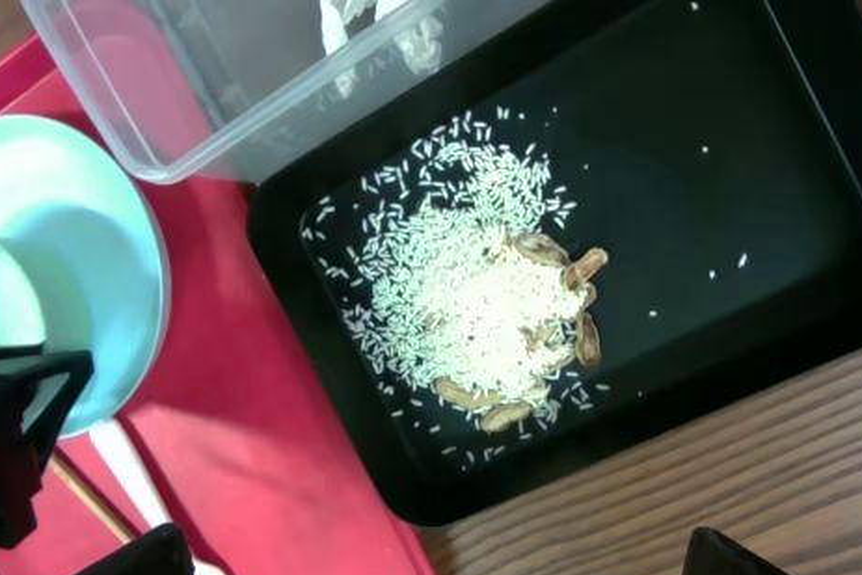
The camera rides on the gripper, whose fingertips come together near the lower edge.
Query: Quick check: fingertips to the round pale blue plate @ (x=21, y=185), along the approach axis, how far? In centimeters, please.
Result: About 28.1 centimeters.
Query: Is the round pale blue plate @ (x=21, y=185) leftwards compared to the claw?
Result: Yep.
